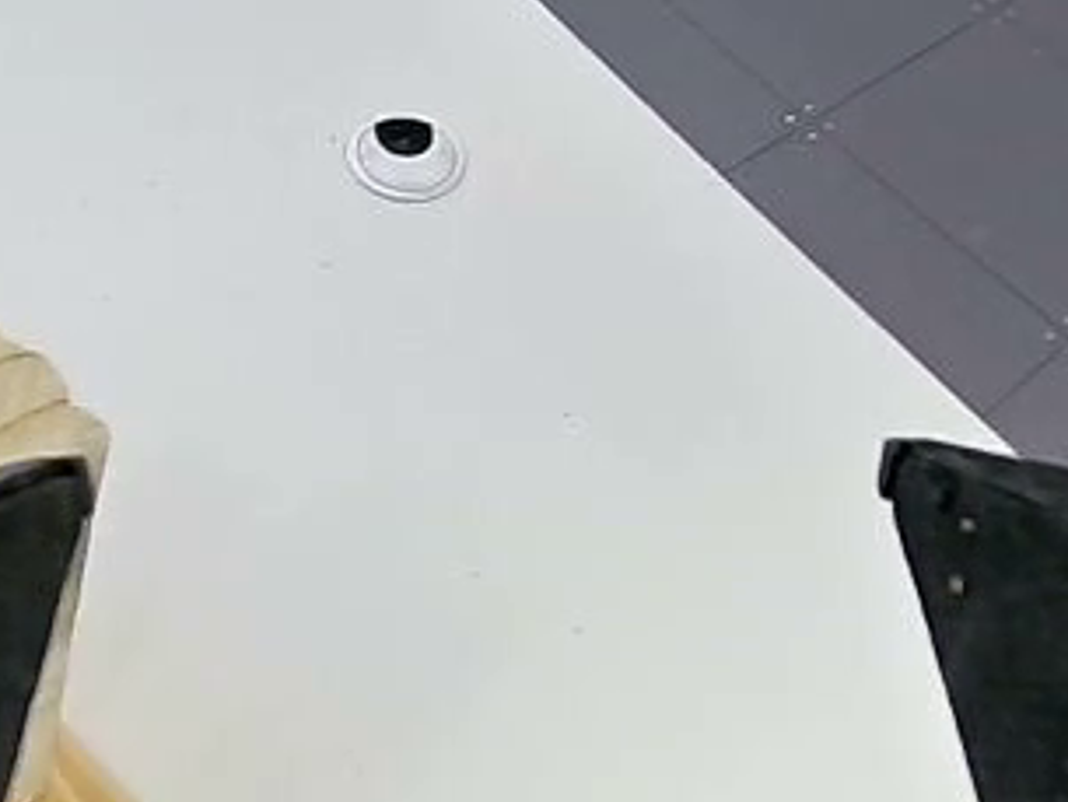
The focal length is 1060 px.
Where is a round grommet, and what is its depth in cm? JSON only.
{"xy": [407, 159], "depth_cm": 50.6}
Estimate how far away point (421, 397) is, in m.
0.442
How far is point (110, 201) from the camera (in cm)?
47.5
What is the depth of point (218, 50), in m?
0.528
